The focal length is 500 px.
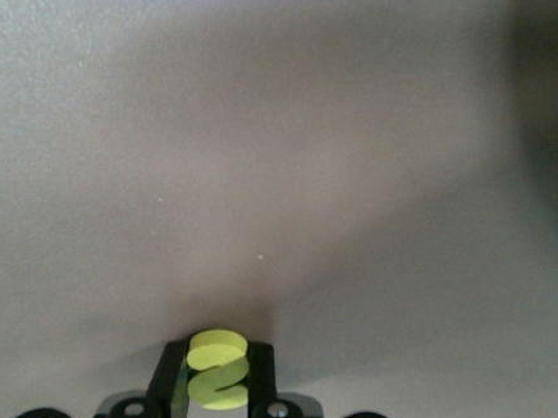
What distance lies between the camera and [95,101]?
0.132 metres

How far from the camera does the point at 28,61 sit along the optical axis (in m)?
0.127

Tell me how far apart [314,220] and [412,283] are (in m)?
0.038

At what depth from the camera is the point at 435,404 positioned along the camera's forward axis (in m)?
0.173

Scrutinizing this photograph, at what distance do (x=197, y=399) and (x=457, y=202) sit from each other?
0.098m

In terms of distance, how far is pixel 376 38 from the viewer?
130 mm

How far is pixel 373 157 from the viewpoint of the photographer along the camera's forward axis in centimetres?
14.1

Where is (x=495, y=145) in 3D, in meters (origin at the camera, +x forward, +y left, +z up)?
(0.141, -0.061, 0.018)

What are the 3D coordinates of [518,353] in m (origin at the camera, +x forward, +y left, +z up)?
(0.167, -0.078, -0.047)

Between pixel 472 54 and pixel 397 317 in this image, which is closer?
pixel 472 54

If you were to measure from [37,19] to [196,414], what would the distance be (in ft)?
0.437

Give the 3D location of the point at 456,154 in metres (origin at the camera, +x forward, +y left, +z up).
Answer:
(0.142, -0.050, 0.016)

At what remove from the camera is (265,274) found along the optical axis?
15.3 cm

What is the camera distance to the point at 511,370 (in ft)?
0.554

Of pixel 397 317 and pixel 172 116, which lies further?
pixel 397 317

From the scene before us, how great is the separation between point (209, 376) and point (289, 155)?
0.234ft

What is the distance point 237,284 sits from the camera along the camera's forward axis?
0.153 m

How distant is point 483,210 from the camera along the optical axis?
0.148m

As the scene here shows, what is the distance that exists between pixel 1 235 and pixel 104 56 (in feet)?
0.207

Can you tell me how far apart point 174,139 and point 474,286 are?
0.102m

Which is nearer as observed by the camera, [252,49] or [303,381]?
[252,49]
